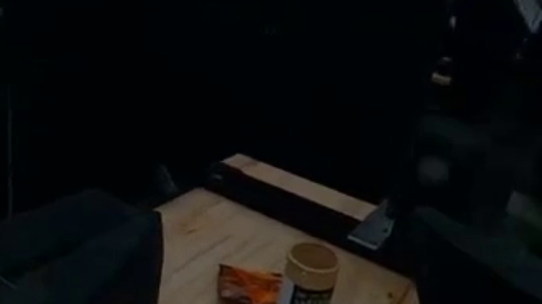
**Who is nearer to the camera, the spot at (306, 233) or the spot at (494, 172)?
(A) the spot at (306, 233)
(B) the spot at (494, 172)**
B

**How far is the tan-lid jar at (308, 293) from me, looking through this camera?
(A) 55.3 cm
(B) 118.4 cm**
A

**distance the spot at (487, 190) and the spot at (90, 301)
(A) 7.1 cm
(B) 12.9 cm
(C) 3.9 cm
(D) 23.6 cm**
D

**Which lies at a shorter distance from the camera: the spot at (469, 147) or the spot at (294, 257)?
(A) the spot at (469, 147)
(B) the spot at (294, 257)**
A

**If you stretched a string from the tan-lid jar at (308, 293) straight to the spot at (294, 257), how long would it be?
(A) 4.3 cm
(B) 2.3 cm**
A

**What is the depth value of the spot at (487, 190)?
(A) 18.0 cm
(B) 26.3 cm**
B

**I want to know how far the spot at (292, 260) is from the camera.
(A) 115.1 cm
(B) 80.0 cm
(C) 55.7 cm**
C

